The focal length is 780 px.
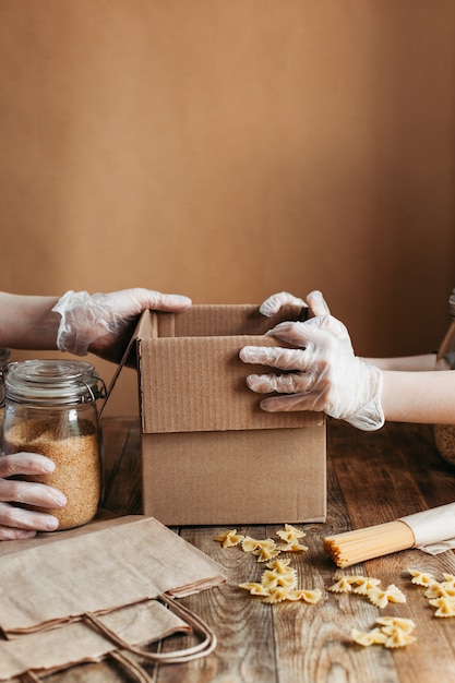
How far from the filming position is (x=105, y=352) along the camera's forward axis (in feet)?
4.71

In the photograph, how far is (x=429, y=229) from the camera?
1.76m

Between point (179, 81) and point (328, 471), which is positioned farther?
point (179, 81)

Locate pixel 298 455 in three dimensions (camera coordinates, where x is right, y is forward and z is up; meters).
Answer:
(0.10, 1.13, -0.16)

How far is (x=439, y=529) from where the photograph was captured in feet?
3.50

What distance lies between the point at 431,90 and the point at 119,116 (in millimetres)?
686

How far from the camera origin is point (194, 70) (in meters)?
1.71

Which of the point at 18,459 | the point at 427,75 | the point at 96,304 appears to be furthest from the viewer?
the point at 427,75

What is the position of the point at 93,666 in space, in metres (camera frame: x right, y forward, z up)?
(-0.14, 0.80, -0.33)

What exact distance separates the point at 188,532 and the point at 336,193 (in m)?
0.92

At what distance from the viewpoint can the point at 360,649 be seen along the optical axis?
2.74 feet

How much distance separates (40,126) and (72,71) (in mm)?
138

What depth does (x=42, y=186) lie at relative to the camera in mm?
1760

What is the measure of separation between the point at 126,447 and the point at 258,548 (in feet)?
1.71

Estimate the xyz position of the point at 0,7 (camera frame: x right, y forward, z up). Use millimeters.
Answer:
(-493, 1695, 727)

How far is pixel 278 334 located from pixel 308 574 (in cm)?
32

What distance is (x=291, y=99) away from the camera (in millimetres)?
1719

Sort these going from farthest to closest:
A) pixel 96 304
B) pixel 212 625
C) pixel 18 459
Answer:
1. pixel 96 304
2. pixel 18 459
3. pixel 212 625

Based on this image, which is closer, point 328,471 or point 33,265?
point 328,471

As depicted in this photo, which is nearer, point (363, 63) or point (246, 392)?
point (246, 392)

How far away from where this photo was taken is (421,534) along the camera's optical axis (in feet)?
3.48

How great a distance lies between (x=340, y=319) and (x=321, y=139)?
1.33 ft

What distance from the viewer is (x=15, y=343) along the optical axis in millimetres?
1480
